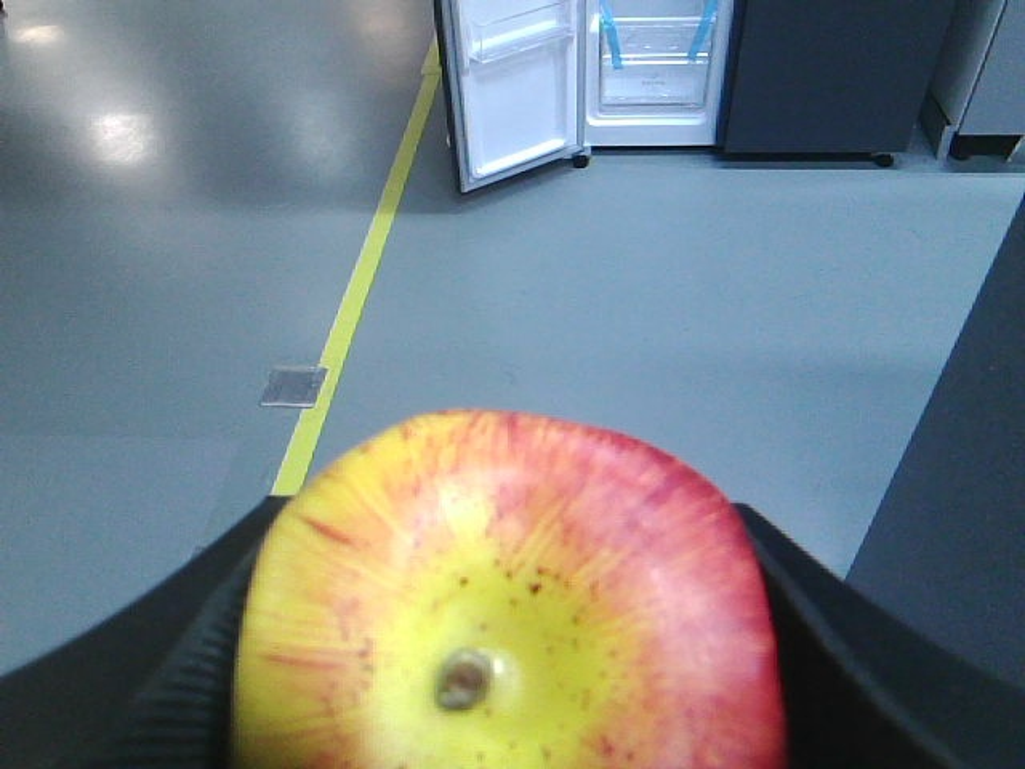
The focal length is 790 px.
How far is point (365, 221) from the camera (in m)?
2.127
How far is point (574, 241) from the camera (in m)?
2.004
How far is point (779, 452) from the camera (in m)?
1.491
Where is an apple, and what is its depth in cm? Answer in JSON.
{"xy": [500, 588], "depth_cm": 8.7}
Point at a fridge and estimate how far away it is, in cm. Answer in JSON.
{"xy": [550, 79], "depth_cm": 202.5}
